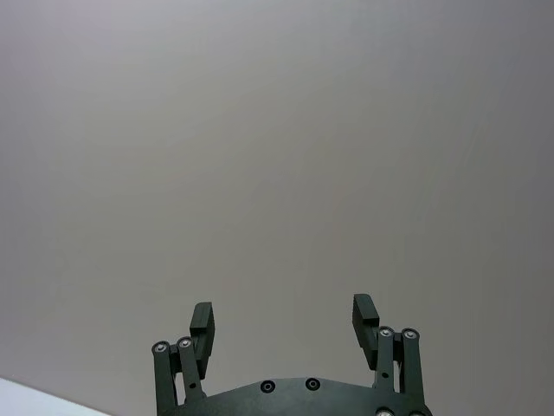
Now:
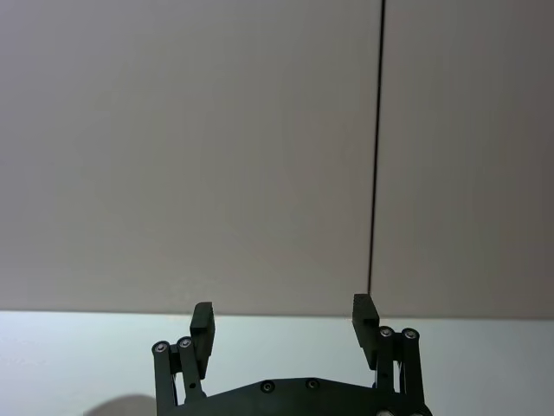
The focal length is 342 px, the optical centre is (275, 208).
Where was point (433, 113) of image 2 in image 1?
out of view
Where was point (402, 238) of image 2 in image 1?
out of view
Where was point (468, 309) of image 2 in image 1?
out of view
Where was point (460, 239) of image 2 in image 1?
out of view
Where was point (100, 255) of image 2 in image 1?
hidden
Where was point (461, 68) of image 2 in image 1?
out of view
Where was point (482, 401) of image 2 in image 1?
out of view
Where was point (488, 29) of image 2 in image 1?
out of view
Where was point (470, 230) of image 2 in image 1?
out of view
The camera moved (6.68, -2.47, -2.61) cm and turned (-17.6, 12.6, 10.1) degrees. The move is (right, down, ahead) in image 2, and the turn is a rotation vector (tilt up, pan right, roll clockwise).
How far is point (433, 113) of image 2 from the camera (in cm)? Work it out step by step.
Same point in image 1: out of view, so can't triangulate
Estimated depth ≈ 42.5 cm
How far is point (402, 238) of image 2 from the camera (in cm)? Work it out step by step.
Same point in image 1: out of view, so can't triangulate
Estimated depth ≈ 49.5 cm
